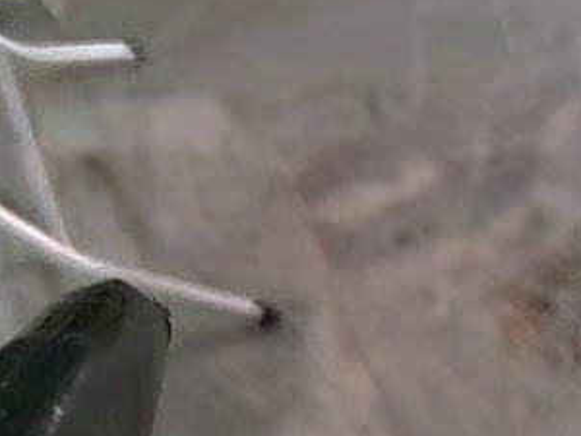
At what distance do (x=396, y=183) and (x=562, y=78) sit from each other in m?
0.325

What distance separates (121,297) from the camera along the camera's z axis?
90 mm

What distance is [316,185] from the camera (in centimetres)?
101.2

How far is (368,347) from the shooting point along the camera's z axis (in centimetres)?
85.3

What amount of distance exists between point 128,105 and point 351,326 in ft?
1.584

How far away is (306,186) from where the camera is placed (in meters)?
1.010

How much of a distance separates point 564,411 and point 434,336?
0.160 m

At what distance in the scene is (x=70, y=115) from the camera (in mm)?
1128

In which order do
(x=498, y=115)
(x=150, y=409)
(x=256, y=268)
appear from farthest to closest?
(x=498, y=115), (x=256, y=268), (x=150, y=409)

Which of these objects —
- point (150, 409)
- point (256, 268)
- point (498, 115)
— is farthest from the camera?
point (498, 115)

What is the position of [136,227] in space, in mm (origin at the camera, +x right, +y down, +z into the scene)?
(-188, 14, 981)

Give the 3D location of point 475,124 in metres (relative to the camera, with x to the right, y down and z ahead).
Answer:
(0.254, -0.126, 1.071)

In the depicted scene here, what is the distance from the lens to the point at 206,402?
0.825m

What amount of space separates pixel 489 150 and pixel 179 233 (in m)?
0.420

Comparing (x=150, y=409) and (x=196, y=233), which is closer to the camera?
(x=150, y=409)

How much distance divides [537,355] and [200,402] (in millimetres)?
369

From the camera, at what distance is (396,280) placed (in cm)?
90.7

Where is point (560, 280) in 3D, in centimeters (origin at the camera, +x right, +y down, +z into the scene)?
(31.6, 7.2, 89.2)

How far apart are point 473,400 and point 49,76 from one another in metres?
0.776

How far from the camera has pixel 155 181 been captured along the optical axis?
1.032m

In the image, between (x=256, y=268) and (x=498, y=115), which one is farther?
(x=498, y=115)

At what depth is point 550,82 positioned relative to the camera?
112.4 cm
